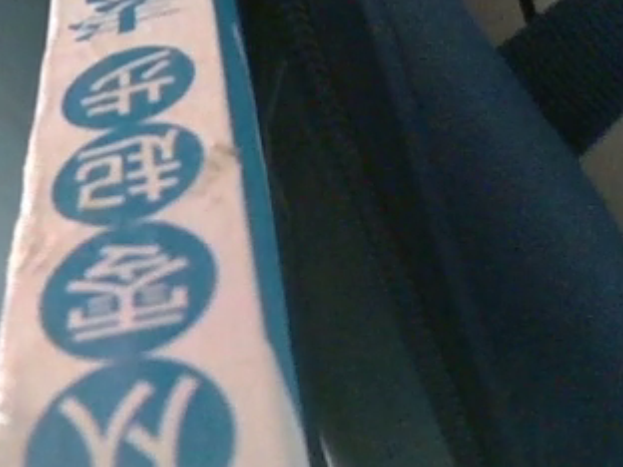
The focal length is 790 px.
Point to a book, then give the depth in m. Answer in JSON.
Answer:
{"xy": [138, 288], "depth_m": 0.066}

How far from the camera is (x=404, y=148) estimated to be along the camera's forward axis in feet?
0.388

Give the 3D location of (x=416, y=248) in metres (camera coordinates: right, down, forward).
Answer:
(0.015, 0.002, 0.118)

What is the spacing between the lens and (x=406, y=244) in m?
0.118

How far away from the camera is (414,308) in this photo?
0.388ft

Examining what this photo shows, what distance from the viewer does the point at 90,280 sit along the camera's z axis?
6.8 centimetres

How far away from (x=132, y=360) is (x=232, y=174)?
2.1cm

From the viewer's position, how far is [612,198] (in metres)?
0.180

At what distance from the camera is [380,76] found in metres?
0.119

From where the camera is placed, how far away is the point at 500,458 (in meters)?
0.117

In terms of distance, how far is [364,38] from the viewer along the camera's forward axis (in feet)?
0.395

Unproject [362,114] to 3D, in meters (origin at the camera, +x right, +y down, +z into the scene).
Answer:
(0.007, -0.017, 0.119)
